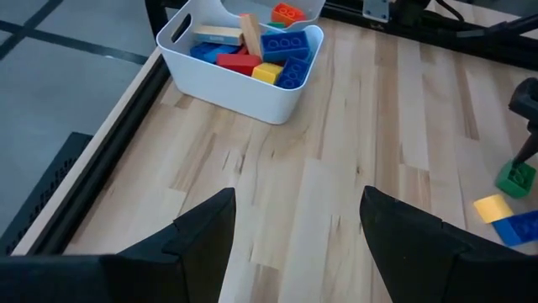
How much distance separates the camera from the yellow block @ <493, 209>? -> 344 mm
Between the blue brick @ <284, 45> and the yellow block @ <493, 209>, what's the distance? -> 350 mm
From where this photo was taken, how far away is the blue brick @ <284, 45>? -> 383 mm
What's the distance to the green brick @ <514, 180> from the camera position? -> 366 mm
